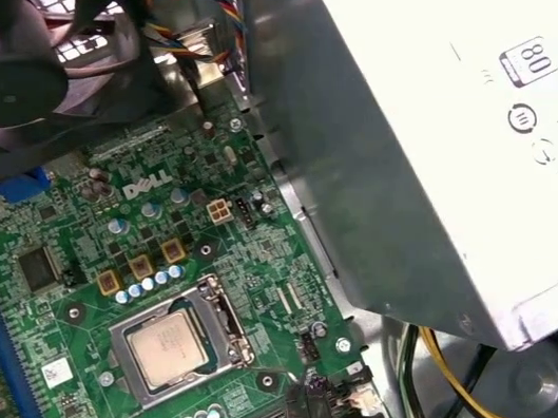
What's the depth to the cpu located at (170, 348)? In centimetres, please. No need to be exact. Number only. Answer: 21
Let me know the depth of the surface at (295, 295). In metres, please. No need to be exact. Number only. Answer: 0.22
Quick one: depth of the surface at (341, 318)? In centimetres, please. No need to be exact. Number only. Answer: 22
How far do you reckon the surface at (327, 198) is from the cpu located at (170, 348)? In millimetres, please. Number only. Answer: 111
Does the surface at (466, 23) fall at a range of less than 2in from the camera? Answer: No
